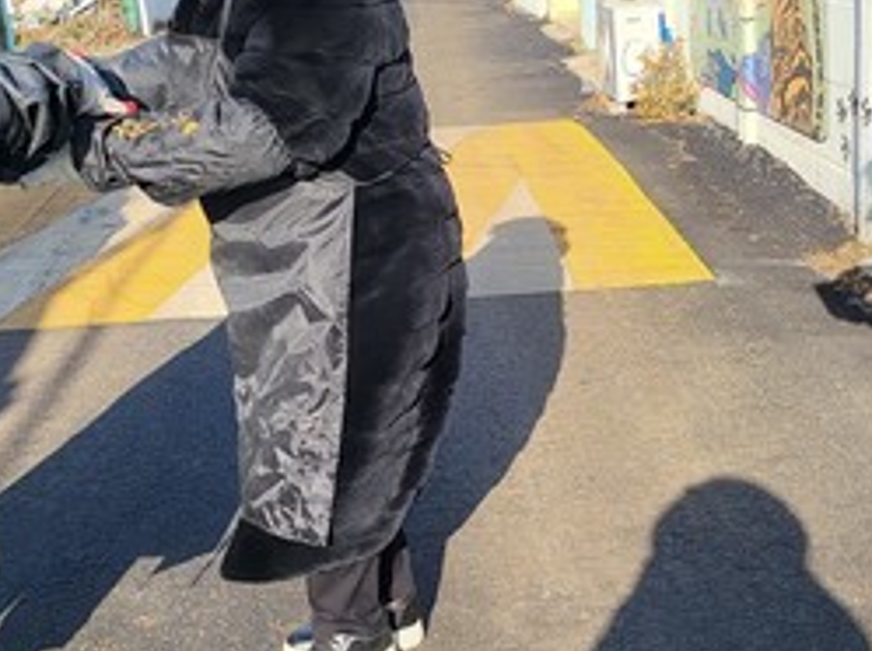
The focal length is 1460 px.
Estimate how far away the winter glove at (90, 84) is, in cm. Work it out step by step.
Edge pixels: (57, 48), (127, 117)
Actual size ≈ 14.9 cm
Size in the image = √((127 - 57)² + (117 - 48)²) = 98 px
Distance = focal length × actual size / size in the image = 1460 × 14.9 / 98 = 222.0 cm
